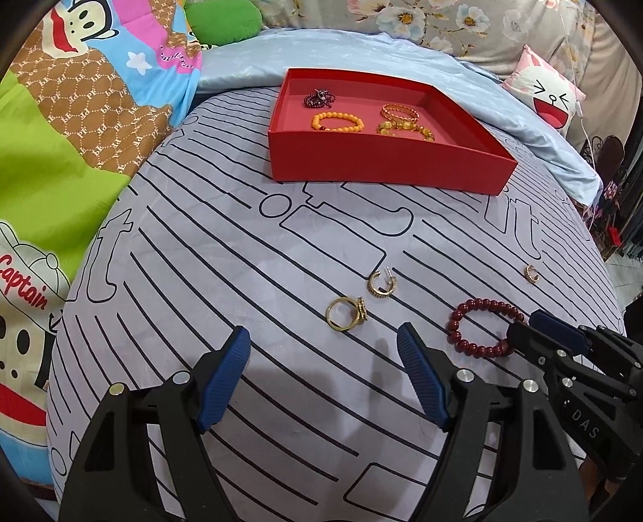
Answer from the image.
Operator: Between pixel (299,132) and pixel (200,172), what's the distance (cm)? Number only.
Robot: 11.2
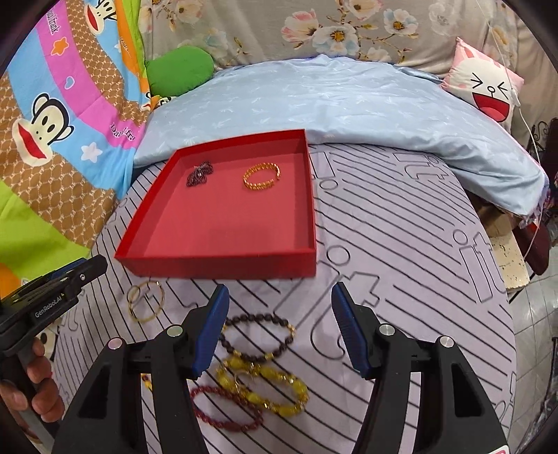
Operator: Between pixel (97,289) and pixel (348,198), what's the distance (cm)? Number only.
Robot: 40.5
